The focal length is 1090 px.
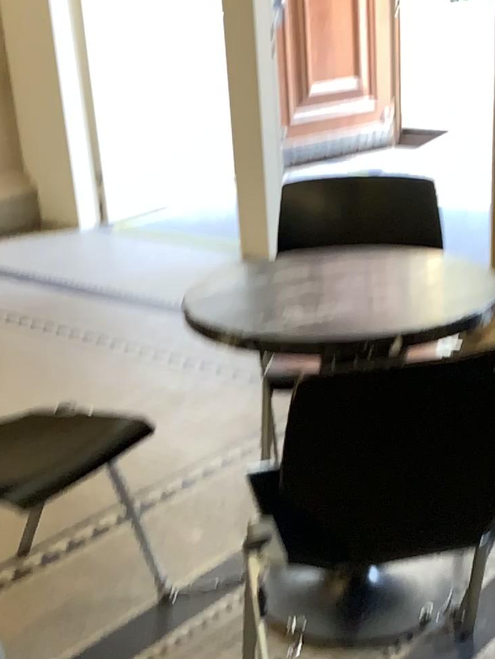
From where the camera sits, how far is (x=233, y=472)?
3.13 m

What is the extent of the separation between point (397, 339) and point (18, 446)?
983 mm

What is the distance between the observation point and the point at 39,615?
2443 millimetres

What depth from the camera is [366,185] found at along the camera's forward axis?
2.76m

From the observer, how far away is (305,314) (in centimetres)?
204

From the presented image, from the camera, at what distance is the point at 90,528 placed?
2819 millimetres

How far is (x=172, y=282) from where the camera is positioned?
5001 millimetres

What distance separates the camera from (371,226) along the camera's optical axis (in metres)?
2.70

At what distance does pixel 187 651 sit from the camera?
2281mm

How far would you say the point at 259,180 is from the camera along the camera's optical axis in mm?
2897

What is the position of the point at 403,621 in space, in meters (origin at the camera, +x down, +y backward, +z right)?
(0.62, -2.29, 0.33)

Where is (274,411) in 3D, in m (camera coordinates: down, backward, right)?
(0.21, -2.77, 0.07)

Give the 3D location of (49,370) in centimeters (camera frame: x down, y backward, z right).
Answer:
(15, -405, -72)
